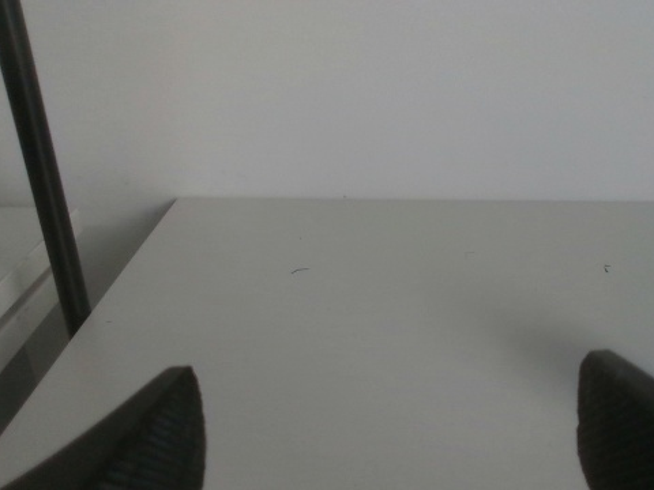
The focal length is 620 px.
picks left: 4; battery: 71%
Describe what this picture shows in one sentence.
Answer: Two dark ridged gripper fingers reach over a nearly bare pale surface with a few tiny dark marks or specks, in front of a plain light wall, with a thin dark pole at the left.
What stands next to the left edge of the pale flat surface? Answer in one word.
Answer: Pole
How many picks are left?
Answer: There are 4 picks left.
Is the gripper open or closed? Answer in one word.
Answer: Open
depth of the dark upright pole at (40, 162)
Roughly is fine.
Answer: Approx. 401 millimeters.
